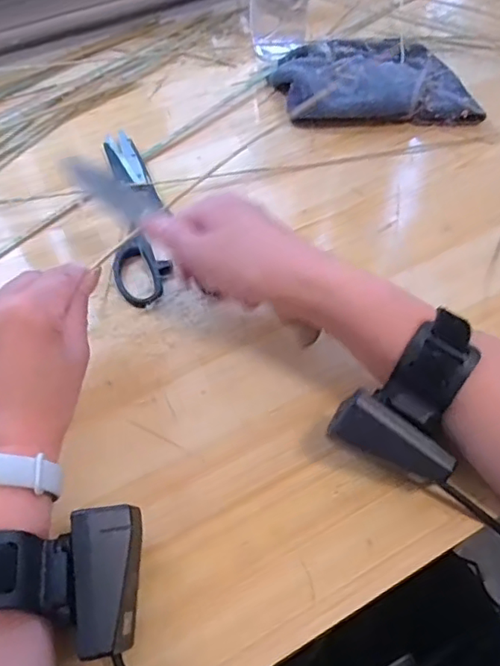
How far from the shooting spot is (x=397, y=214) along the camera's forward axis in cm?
48.2

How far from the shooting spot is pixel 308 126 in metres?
0.554

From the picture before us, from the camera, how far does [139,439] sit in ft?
1.226

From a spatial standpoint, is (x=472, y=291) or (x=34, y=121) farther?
(x=34, y=121)

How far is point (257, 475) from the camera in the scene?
1.171 feet

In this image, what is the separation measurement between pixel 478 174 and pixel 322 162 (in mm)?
136

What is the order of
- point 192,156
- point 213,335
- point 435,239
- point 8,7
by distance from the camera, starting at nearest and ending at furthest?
1. point 213,335
2. point 435,239
3. point 192,156
4. point 8,7

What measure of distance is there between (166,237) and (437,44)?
42.6 centimetres

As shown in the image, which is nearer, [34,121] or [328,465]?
[328,465]

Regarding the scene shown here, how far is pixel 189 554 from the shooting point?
1.086 feet

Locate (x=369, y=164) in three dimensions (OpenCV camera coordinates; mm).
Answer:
(106, -149, 522)

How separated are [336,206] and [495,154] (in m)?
0.161

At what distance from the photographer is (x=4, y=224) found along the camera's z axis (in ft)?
1.598

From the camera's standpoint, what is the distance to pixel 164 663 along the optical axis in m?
0.291

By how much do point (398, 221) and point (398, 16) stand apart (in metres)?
0.310

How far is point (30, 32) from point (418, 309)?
538 mm

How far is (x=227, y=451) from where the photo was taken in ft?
1.208

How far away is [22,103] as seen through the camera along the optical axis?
578 mm

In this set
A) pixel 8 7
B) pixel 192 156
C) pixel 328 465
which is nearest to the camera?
pixel 328 465

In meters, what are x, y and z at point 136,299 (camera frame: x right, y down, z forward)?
(-0.083, -0.024, 0.434)

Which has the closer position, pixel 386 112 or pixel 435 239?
pixel 435 239

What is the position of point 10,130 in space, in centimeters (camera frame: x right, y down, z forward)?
(-22.0, -18.5, 55.6)

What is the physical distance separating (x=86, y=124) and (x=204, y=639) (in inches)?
18.11
